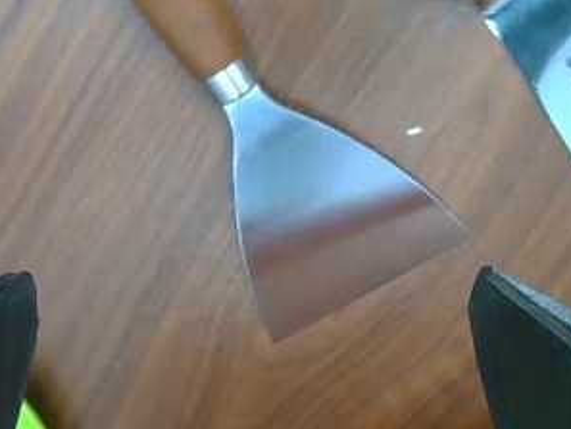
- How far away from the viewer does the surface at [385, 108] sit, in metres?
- 0.277 m
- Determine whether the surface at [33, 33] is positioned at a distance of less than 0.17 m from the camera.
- no
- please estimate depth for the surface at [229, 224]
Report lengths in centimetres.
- 29.1 cm
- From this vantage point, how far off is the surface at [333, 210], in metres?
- 0.288 m
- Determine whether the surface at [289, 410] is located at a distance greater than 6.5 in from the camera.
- yes
